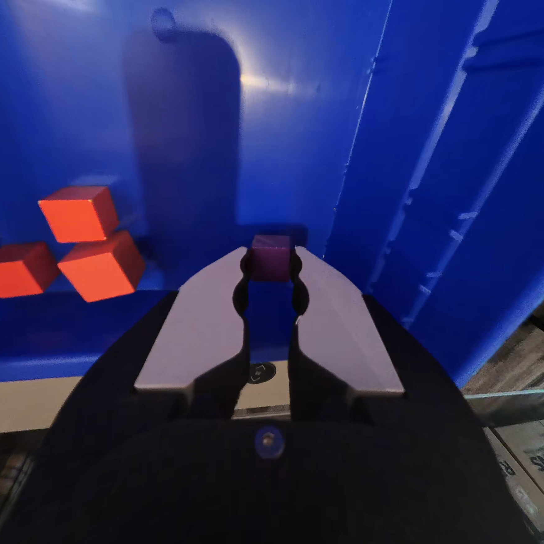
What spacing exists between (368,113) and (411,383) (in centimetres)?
11.9

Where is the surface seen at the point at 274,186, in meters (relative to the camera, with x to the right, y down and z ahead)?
(0.001, -0.048, 0.139)

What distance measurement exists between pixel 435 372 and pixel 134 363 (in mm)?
81

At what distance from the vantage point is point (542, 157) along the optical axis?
63mm

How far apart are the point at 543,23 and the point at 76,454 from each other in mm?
144

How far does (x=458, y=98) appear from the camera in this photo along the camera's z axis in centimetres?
8.2

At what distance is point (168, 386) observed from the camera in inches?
2.47

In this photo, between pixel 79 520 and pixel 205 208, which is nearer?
pixel 79 520

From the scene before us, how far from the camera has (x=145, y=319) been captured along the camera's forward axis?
0.267 feet

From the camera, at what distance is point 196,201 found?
0.446ft

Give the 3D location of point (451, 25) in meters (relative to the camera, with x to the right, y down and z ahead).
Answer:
(0.058, -0.081, 0.081)

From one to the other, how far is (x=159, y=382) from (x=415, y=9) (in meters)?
0.15

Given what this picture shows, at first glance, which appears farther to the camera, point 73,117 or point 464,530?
point 73,117

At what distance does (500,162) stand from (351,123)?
0.248ft

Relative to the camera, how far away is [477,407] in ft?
7.50

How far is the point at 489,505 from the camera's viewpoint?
0.05m

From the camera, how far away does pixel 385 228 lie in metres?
0.12

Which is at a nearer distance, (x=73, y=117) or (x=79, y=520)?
(x=79, y=520)

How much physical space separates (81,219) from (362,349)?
0.414 feet

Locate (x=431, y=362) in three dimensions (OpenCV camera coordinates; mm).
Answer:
(44, 25, 70)

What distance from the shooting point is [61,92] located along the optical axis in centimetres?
10.2
